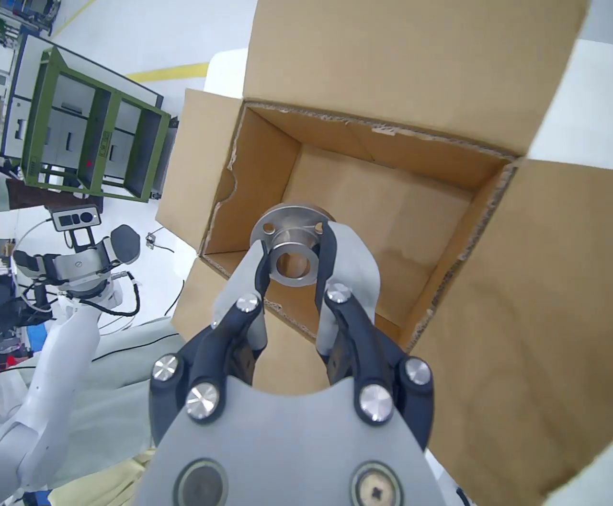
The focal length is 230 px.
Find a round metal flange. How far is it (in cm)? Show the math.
Pixel: (290, 229)
Edge pixels: (277, 281), (298, 204)
Size in the image = sqrt((298 - 277)^2 + (281 - 204)^2) = 80 px
Physical size: about 4.5 cm
Depth = focal length * physical size / size in the image = 230 * 4.5 / 80 = 12.9 cm
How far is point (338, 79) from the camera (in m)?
0.218
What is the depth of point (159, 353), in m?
0.761
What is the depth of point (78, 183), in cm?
141.3
